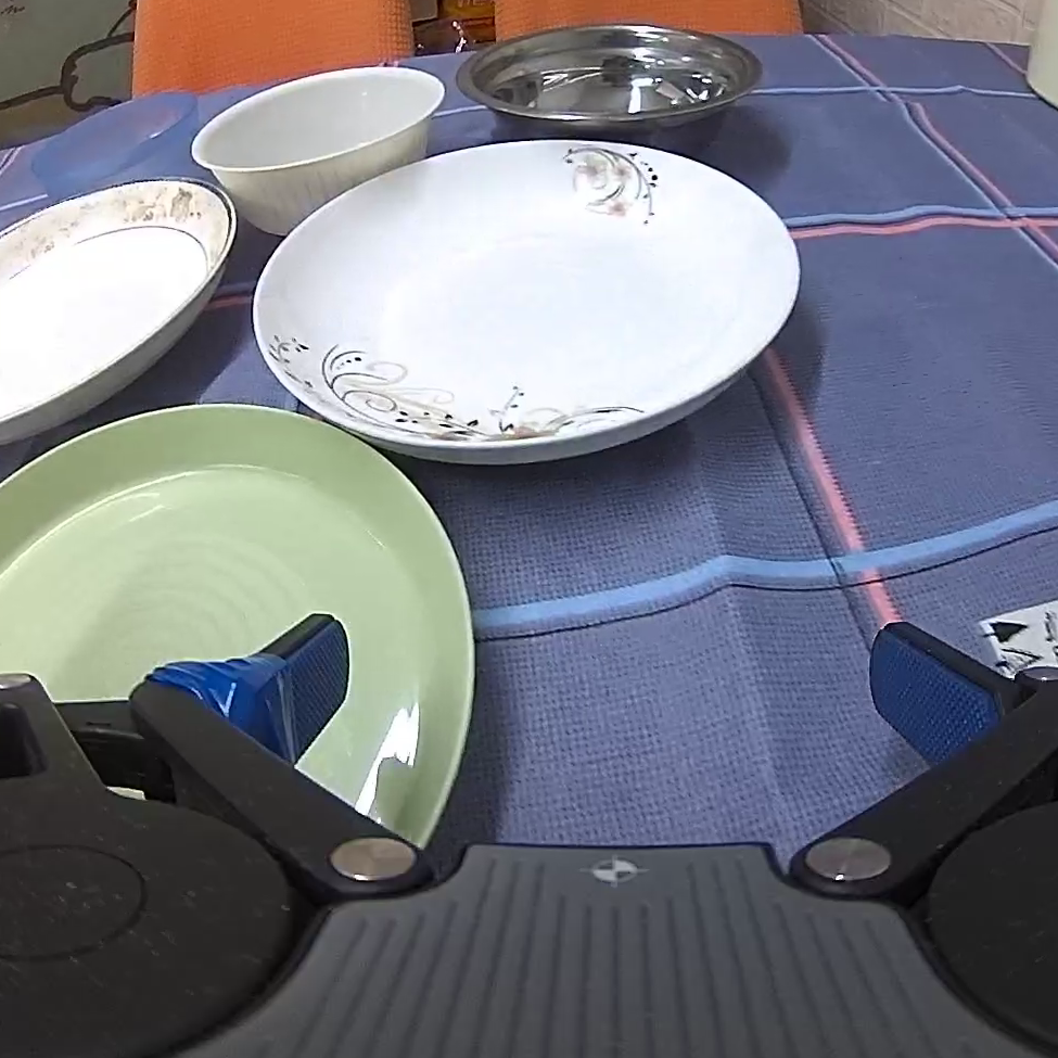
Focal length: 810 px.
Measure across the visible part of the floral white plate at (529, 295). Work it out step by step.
Actual size ≈ 16.7 cm
Edges: (253, 332), (800, 271)
Apparent size = √((800 - 253)² + (332 - 271)²) = 550 px
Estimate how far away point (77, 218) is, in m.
0.309
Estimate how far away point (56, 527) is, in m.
0.199
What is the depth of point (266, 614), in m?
0.184
